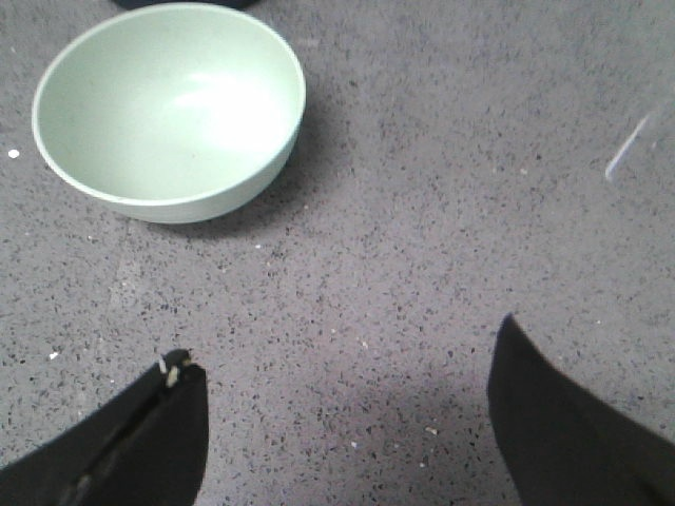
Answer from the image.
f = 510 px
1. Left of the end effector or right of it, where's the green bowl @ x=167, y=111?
My answer: left.
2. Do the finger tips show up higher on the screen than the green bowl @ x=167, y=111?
No.
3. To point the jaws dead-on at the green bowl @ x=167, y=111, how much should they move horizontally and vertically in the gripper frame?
You'd move 4.1 inches left and 1.3 inches up.
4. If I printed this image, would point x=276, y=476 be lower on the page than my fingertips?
Yes.
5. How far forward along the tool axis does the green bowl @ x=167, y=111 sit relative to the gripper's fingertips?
Something like 9.0 inches.
